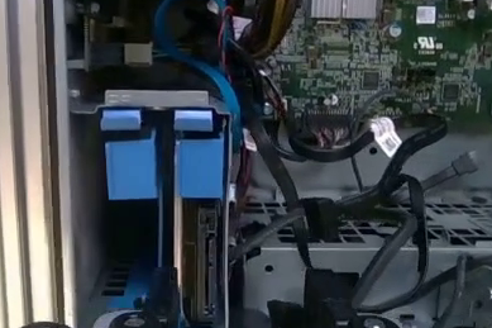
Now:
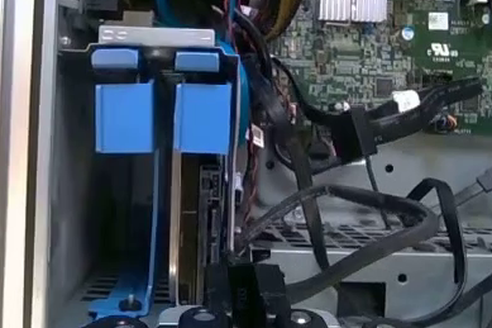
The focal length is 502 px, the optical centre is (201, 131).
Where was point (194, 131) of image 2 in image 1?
[191, 179]
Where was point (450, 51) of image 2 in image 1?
[436, 44]
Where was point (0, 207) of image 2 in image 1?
[20, 191]
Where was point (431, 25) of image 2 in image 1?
[419, 19]
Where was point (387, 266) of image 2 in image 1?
[362, 259]
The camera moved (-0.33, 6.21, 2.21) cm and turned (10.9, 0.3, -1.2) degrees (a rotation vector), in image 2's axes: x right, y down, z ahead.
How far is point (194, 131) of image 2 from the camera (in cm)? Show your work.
Match in image 1: (191, 179)
Lens distortion: small
With the camera's turn undone = (191, 179) rotated by (-10.9, -0.3, 1.2) degrees = (186, 278)
Shift in y = 278 - 131 = 147 px
Pixels from centre = 278 - 131 = 147 px
Depth = (focal length * move down - pixels from centre * move ahead) / shift = (502 * 6.21 - 147 * 2.21) / 147 = (3117.42 - 324.87) / 147 = 2792.55 / 147 = 19.0 cm
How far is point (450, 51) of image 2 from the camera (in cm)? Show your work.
Match in image 1: (436, 44)
Lens distortion: small
With the camera's turn undone = (436, 44) rotated by (-10.9, -0.3, 1.2) degrees = (430, 145)
Shift in y = 145 - 51 = 94 px
Pixels from centre = 145 - 131 = 14 px
Depth = (focal length * move down - pixels from centre * move ahead) / shift = (502 * 6.21 - 14 * 2.21) / 94 = (3117.42 - 30.94) / 94 = 3086.48 / 94 = 32.8 cm
